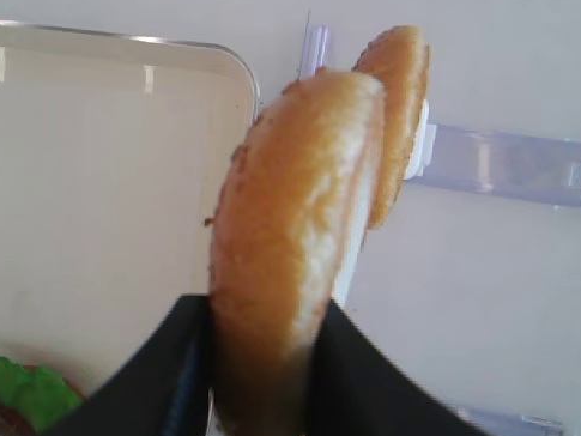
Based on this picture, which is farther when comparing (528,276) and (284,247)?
(528,276)

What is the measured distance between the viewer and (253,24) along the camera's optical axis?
0.336 meters

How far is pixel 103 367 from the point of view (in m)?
0.345

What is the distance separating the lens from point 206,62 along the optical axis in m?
0.332

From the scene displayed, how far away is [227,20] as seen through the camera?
1.108 feet

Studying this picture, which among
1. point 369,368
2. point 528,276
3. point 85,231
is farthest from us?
point 85,231

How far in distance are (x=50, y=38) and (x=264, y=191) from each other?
0.292 metres

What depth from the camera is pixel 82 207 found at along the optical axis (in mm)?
346

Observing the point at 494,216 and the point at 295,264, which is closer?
the point at 295,264

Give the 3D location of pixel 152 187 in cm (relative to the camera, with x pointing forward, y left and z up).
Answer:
(34.2, 8.2, 1.8)

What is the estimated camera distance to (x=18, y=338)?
1.148 feet

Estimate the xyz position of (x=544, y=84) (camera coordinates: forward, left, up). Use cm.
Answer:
(31.8, -13.3, 7.0)

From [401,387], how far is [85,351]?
30.2 centimetres

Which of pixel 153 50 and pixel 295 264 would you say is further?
pixel 153 50

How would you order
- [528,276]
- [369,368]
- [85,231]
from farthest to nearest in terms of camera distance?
[85,231] → [528,276] → [369,368]

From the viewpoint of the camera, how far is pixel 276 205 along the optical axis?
0.333ft

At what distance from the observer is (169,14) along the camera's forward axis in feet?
1.120

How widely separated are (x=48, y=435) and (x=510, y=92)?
305mm

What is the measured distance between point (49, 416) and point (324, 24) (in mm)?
271

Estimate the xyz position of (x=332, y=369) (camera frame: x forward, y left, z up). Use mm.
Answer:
(90, -6, -23)

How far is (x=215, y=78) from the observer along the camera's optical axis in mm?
338

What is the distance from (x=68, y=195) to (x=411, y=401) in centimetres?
30.9

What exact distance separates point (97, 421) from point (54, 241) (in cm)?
30.0
